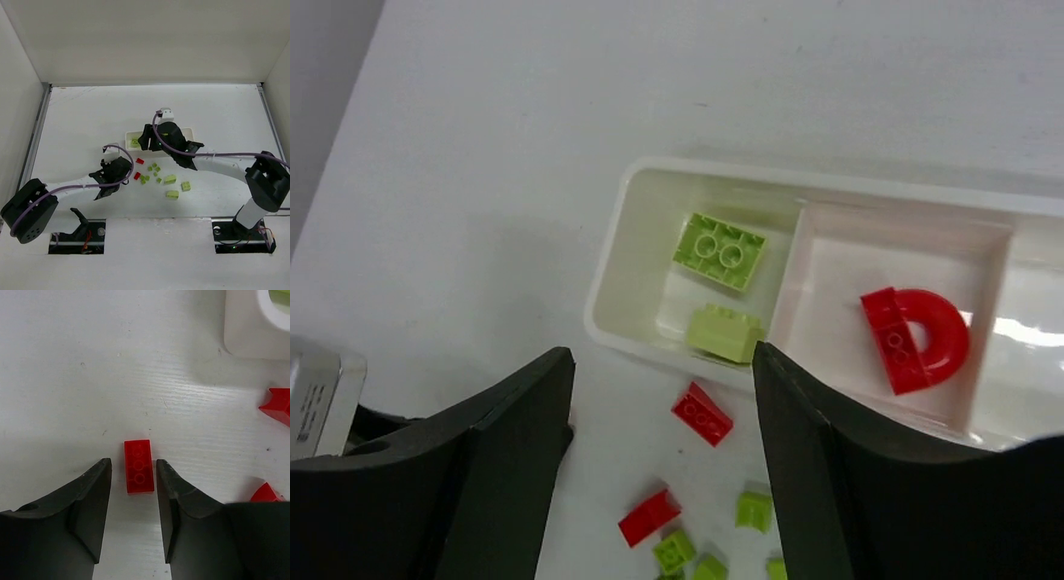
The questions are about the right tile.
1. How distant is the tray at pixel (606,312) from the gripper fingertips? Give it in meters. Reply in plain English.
Straight-line range from the fingertips to the tray at pixel (606,312): 0.106 meters.
